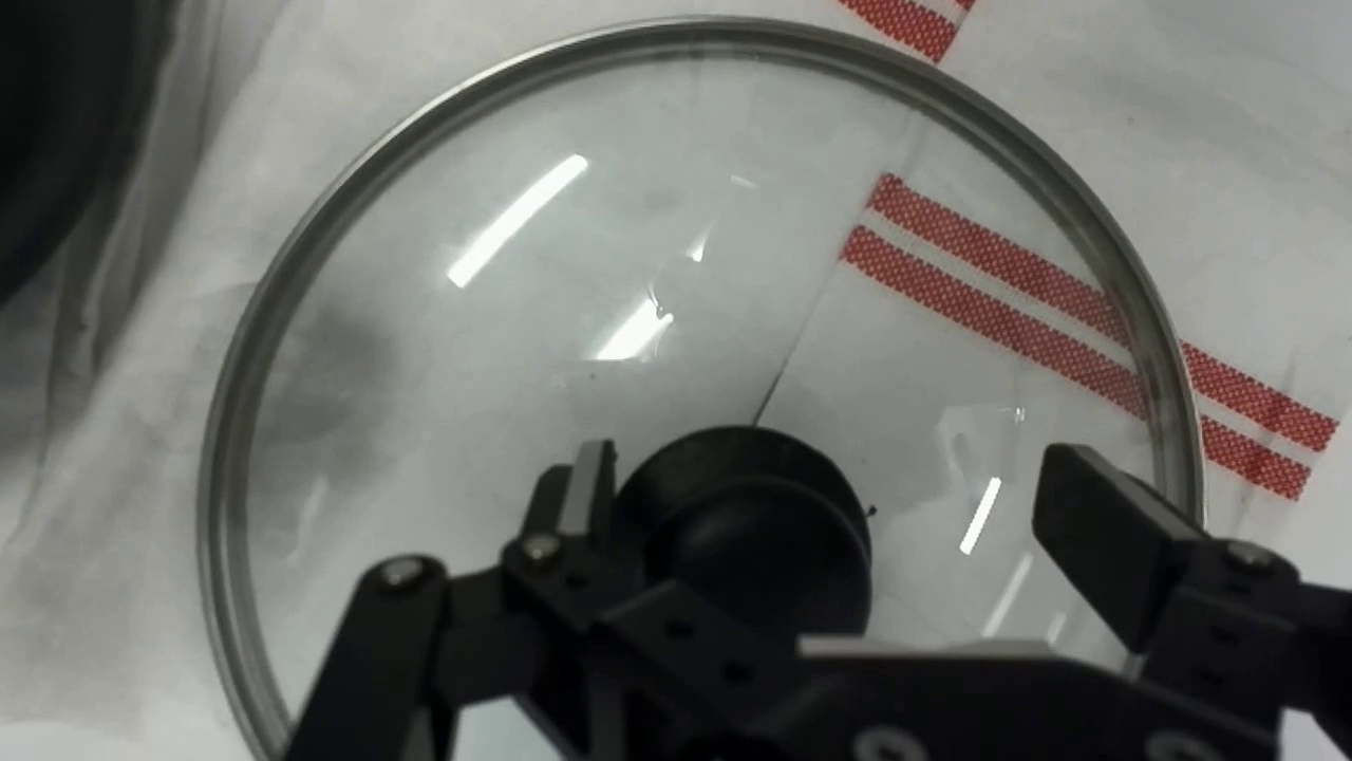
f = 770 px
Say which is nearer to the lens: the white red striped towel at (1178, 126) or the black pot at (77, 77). Of the black pot at (77, 77) and the white red striped towel at (1178, 126), the one nearer the lens is the black pot.
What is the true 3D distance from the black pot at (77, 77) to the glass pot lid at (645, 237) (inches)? As the crow flies, the black pot at (77, 77) to the glass pot lid at (645, 237) is 4.9 inches.
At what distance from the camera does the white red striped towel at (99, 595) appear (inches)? The estimated depth of the white red striped towel at (99, 595) from the camera is 7.8 inches.
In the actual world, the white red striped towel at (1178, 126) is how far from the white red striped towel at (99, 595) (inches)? The vector from the white red striped towel at (1178, 126) to the white red striped towel at (99, 595) has a length of 12.1 inches.
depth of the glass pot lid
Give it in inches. Looking through the camera, the glass pot lid is about 7.9 inches away.
